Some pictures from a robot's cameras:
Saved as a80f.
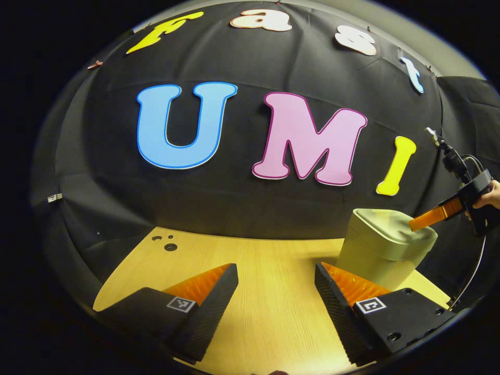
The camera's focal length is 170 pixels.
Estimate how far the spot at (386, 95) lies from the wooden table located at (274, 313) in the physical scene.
90.1 centimetres
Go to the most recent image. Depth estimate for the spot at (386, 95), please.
37.8 centimetres
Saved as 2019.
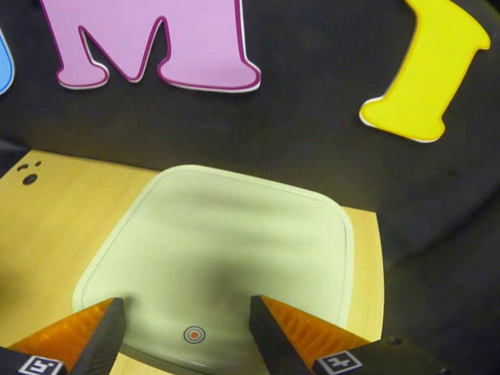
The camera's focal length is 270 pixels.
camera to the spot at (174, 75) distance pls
32.6 centimetres
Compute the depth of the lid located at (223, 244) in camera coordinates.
20.6 centimetres
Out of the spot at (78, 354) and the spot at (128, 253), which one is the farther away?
the spot at (128, 253)
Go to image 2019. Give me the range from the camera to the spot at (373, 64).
27.2 centimetres
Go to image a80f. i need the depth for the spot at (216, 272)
12.0 centimetres
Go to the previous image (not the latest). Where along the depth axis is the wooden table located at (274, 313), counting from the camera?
29.9 centimetres
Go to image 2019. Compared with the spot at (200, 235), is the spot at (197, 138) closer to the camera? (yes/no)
no
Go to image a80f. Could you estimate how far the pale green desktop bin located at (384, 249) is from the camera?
21.7 centimetres
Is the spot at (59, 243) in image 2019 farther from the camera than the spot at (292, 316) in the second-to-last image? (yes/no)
yes
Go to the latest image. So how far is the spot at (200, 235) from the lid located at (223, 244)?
2.1 centimetres
